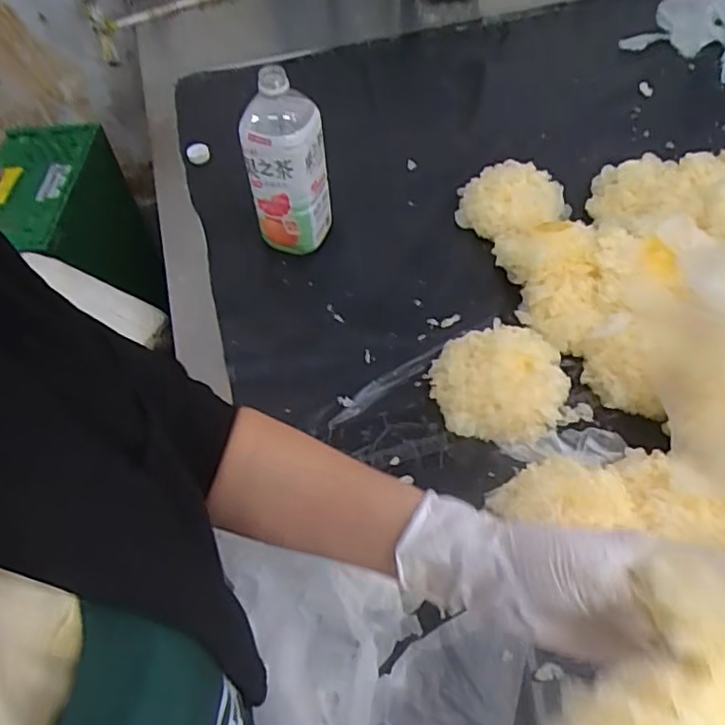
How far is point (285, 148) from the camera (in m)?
0.712
